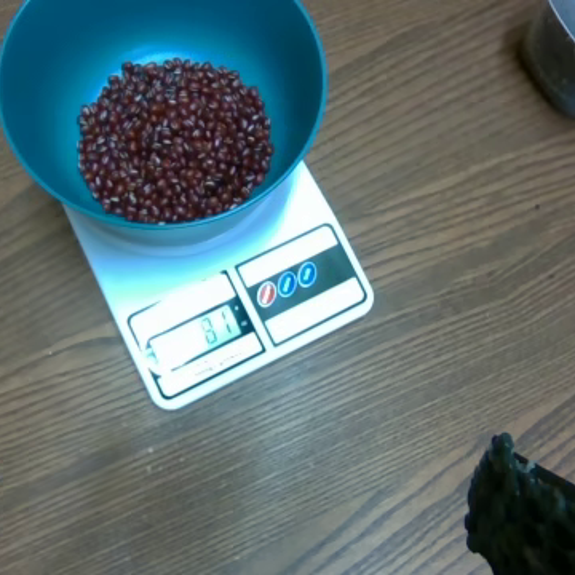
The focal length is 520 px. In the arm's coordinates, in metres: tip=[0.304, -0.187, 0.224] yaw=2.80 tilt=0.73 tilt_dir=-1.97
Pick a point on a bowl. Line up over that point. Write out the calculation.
Bowl: pixel (71, 40)
Spot straight below the gripper: (215, 445)
Error right in the picture ≈ -0.088 m
Error up in the picture ≈ 0.223 m
Picture right, in the arm's axes = (cos(yaw), sin(yaw)) = (cos(2.80), sin(2.80)) = (-0.942, 0.335)
Picture up, in the arm's axes = (-sin(yaw), cos(yaw)) = (-0.335, -0.942)
Move = error right × picture right + error up × picture up = -0.088 × (-0.942, 0.335) + 0.223 × (-0.335, -0.942) = (0.008, -0.240) m
Target = tip + move = (0.304, -0.187) + (0.008, -0.240) = (0.312, -0.427) m
Distance to move = √(0.008² + (-0.240)²) = 0.240 m
Lined up before the move (within 0.02 m)? 0.240 ≥ 0.02, so no
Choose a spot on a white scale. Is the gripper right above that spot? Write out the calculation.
White scale: pixel (224, 302)
Spot straight below the gripper: (215, 445)
Error right in the picture ≈ 0.003 m
Error up in the picture ≈ 0.084 m
Picture right, in the arm's axes = (cos(yaw), sin(yaw)) = (cos(2.80), sin(2.80)) = (-0.942, 0.335)
Picture up, in the arm's axes = (-sin(yaw), cos(yaw)) = (-0.335, -0.942)
Move = error right × picture right + error up × picture up = 0.003 × (-0.942, 0.335) + 0.084 × (-0.335, -0.942) = (-0.031, -0.078) m
Target = tip + move = (0.304, -0.187) + (-0.031, -0.078) = (0.273, -0.265) m
Distance to move = √((-0.031)² + (-0.078)²) = 0.084 m
Lined up (within 0.02 m)? 0.084 ≥ 0.02, so no
